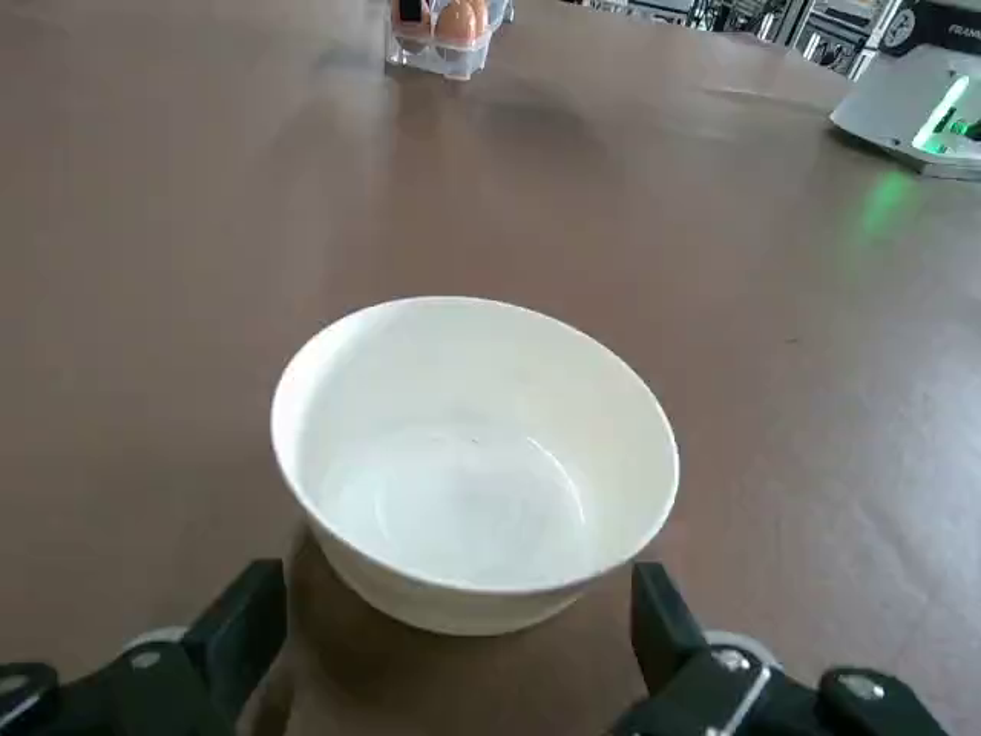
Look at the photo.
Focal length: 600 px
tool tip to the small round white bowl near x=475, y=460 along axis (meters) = 0.057
